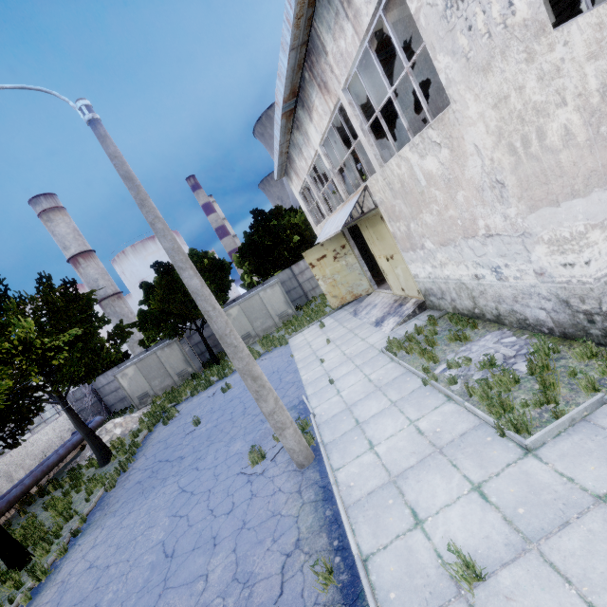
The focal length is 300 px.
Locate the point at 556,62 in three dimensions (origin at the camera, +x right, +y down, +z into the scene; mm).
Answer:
(4008, -3827, 4812)

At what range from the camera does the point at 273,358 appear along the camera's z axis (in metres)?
17.1

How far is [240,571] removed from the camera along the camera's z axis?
5395mm

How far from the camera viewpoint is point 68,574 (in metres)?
8.11

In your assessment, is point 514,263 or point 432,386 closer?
point 514,263

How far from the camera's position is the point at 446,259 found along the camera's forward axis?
353 inches

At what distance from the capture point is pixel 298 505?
6117 mm

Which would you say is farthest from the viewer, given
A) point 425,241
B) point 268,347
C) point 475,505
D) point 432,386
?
point 268,347

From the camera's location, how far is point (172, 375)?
925 inches

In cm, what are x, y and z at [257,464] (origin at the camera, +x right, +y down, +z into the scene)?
(-123, 431, 813)

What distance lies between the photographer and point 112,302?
68.0 metres

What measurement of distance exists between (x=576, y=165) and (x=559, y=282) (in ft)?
6.89

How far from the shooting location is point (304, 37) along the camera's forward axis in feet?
31.0

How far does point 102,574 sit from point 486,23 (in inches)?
533

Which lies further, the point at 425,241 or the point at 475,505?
the point at 425,241

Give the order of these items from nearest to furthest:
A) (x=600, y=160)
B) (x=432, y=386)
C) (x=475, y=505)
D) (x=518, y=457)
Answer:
(x=475, y=505)
(x=518, y=457)
(x=600, y=160)
(x=432, y=386)

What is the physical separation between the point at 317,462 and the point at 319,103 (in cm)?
1174

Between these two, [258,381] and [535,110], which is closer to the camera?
[535,110]

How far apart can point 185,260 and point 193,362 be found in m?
19.3

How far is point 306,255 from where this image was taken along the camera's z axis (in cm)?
1812

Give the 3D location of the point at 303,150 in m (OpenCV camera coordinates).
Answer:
(0.02, -7.78, 15.41)

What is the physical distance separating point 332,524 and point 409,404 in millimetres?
3125

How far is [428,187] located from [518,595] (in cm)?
783
